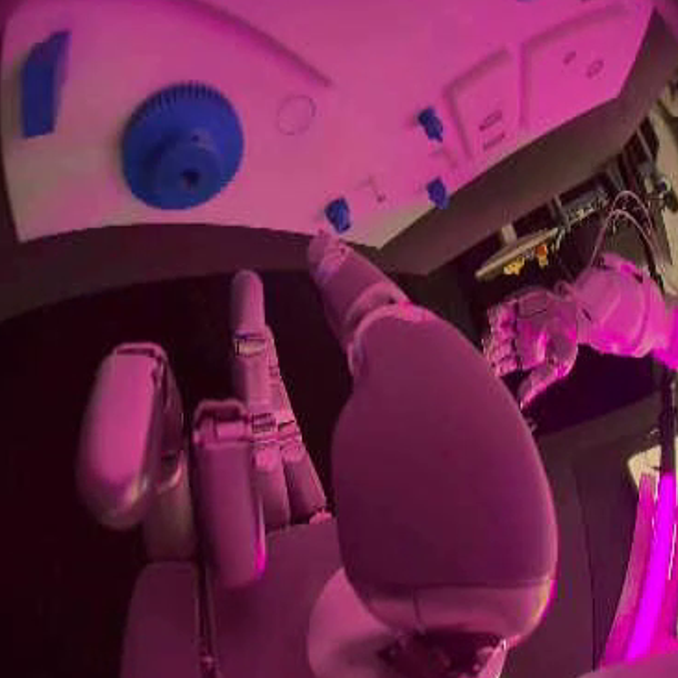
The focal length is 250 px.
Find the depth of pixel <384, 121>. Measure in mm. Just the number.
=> 153
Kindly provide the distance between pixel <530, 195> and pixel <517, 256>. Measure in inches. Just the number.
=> 46.9
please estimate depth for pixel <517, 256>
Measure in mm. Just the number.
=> 1318
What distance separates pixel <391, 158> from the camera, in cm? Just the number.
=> 19.5
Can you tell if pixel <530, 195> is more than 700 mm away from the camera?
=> no
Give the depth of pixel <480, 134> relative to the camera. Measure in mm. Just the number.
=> 183
